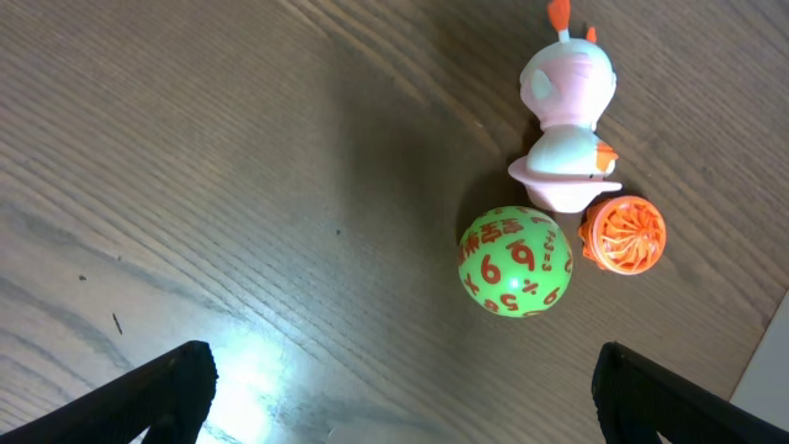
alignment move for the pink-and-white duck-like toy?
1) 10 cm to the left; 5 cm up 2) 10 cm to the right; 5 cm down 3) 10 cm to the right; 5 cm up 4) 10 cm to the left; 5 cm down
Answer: 3
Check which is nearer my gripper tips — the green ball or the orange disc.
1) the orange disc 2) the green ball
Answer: 2
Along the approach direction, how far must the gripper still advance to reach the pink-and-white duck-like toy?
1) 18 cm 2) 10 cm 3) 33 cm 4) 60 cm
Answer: 1
